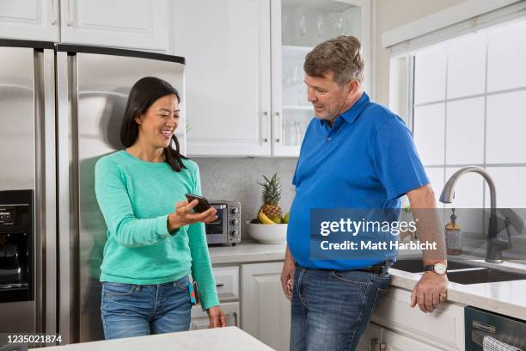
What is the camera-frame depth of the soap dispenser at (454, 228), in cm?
234.4
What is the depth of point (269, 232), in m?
3.010
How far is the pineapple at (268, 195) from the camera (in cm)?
318.8
